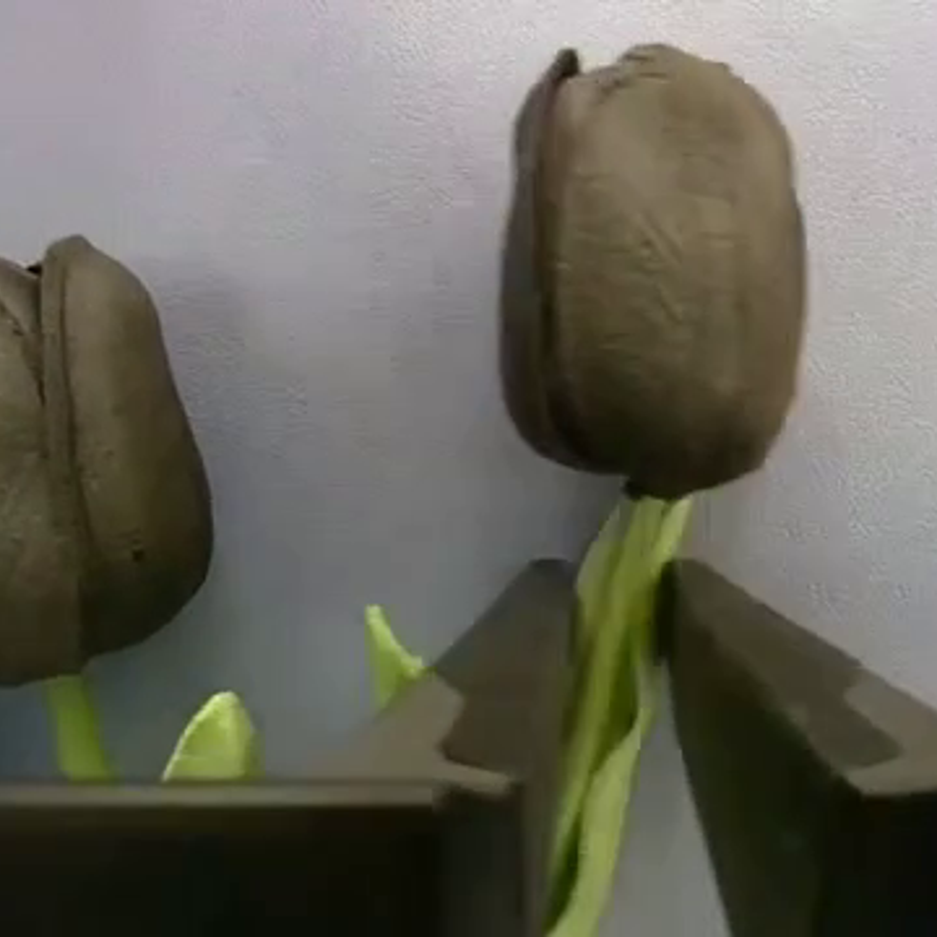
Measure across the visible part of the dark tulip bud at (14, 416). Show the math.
Physical size ≈ 4.5 cm
Endpoints: (0, 260), (39, 677)
Size in the image = √((39 − 0)² + (677 − 260)²) = 419 px
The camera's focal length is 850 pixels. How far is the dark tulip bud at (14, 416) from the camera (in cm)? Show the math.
Depth = focal length × physical size ÷ size in the image = 850 × 4.5 ÷ 419 = 9.1 cm
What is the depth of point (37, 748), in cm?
11.1
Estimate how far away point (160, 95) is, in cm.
11.4
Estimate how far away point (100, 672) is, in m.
0.112
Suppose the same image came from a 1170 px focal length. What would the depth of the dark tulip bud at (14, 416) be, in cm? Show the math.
Depth = focal length × physical size ÷ size in the image = 1170 × 4.5 ÷ 419 = 12.6 cm
